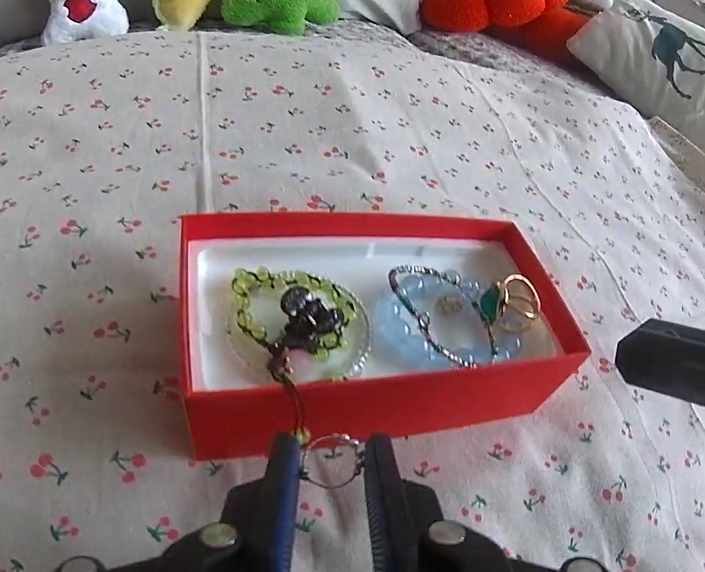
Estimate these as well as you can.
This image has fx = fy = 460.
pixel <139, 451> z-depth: 165mm
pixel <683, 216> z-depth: 454mm
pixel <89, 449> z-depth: 158mm
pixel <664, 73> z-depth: 628mm
